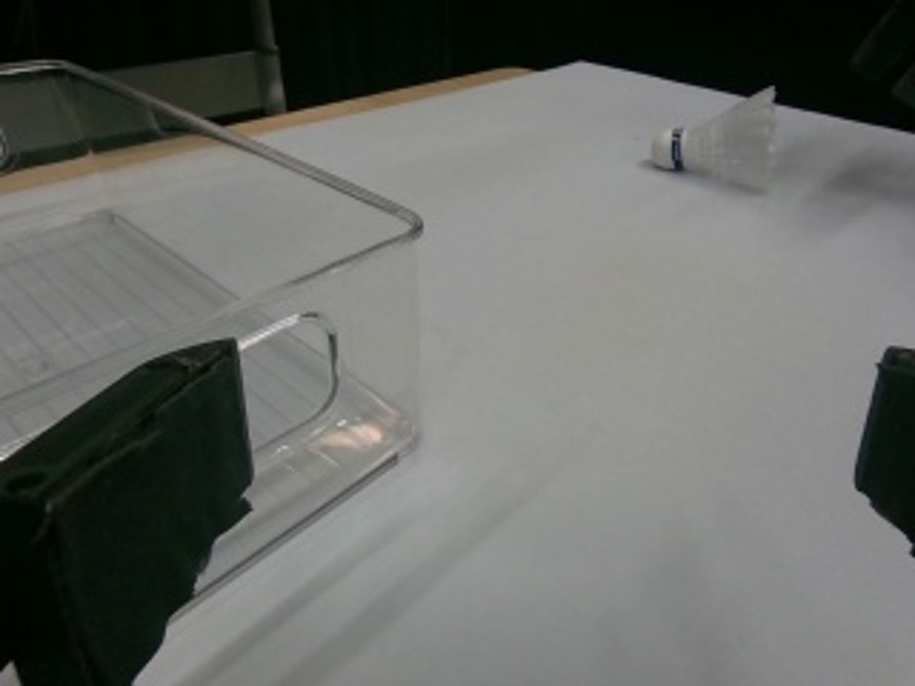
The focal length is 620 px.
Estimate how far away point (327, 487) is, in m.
0.185
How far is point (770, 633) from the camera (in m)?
0.160
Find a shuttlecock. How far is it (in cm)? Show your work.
Location: (724, 138)
Edge pixels: (663, 131), (772, 139)
Span in pixels = √((772 − 663)² + (139 − 131)²) = 109 px
Real span ≈ 6.9 cm
Distance = focal length × real span ÷ span in pixels = 620 × 6.9 ÷ 109 = 39.2 cm
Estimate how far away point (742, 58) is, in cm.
65.9
